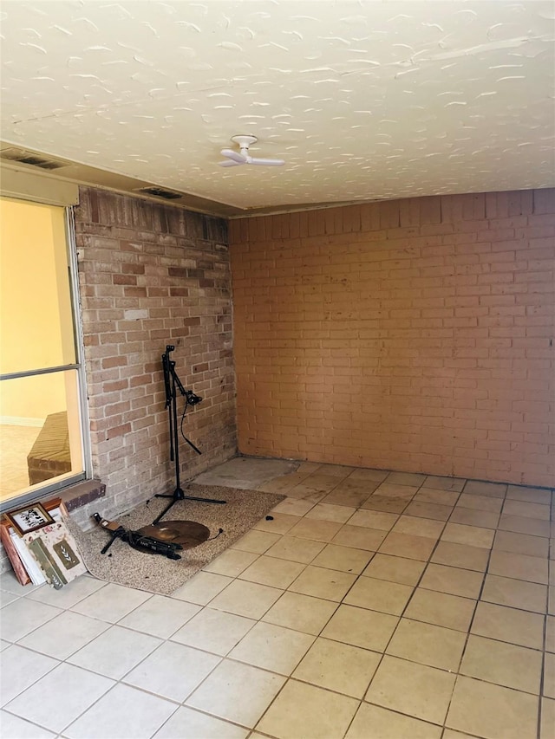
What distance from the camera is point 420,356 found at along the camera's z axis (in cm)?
451

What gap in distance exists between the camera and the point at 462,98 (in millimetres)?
2043

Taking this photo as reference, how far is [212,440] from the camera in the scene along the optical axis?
5.01 meters

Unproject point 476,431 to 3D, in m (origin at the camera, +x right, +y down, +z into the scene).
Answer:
(1.75, 0.55, 4.38)

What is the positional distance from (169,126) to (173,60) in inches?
25.9

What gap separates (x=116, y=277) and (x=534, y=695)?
11.6 feet

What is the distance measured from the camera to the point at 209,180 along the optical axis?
335cm

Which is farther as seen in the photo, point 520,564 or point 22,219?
point 22,219

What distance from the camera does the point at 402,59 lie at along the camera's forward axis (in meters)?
1.69

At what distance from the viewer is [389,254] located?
4527mm

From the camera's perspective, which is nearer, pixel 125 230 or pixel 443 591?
pixel 443 591

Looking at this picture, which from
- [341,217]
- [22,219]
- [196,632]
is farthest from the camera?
[341,217]

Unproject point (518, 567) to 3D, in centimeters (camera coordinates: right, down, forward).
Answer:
(144, 119, 299)

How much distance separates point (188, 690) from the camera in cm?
210

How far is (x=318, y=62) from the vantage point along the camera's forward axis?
170 centimetres

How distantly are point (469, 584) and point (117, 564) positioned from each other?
2134 mm

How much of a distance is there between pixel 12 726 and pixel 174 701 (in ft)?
2.04

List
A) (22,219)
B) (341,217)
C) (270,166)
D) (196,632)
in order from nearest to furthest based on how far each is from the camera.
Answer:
1. (196,632)
2. (270,166)
3. (22,219)
4. (341,217)

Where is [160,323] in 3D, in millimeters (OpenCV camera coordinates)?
(-998, -393, 4258)

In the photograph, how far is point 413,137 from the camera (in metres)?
2.54

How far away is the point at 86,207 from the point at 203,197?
2.98 feet

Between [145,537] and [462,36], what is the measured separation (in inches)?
127
